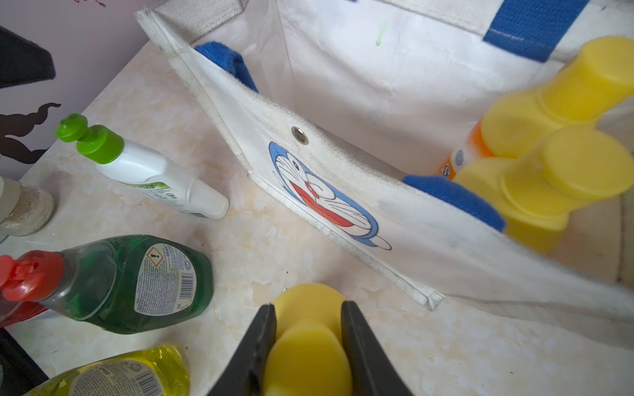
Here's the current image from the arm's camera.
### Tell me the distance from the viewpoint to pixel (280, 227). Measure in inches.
13.4 inches

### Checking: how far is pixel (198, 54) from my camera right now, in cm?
13.6 centimeters

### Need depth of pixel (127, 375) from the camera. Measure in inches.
9.0 inches

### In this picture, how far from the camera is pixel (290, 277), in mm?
311 millimeters

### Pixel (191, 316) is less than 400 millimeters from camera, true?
Yes

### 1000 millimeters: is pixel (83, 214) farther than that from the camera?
No

